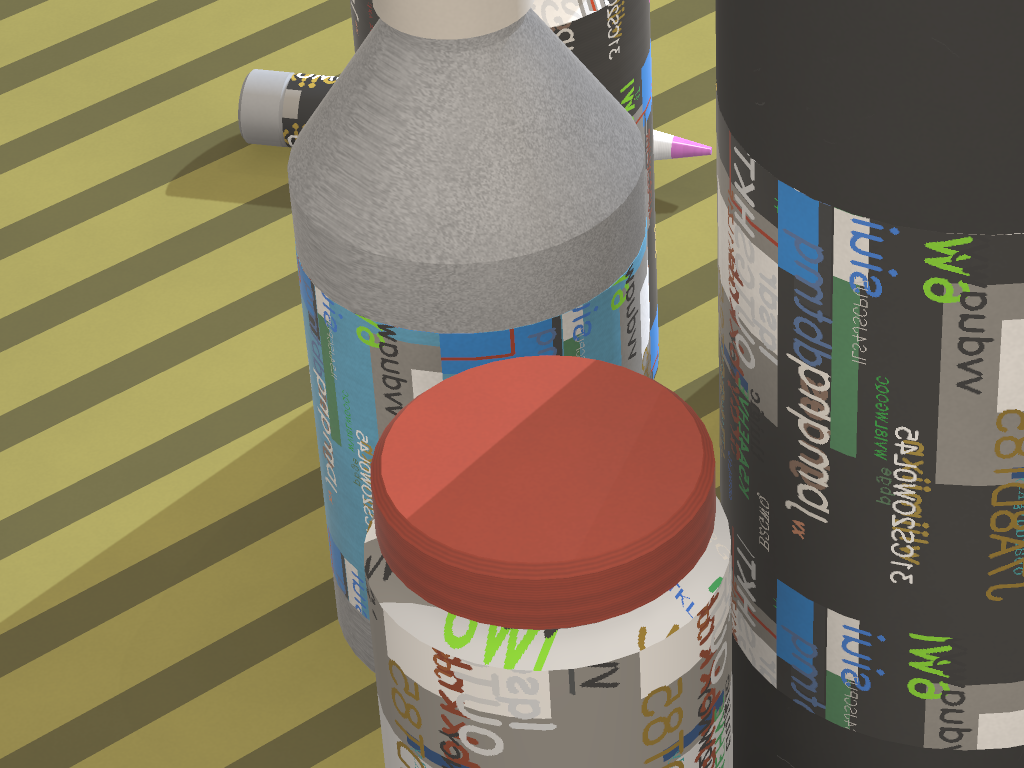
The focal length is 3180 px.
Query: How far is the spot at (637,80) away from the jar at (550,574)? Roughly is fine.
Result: ~174 mm
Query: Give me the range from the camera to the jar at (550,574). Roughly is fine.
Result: ~518 mm
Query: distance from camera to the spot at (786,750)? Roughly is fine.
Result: ~598 mm
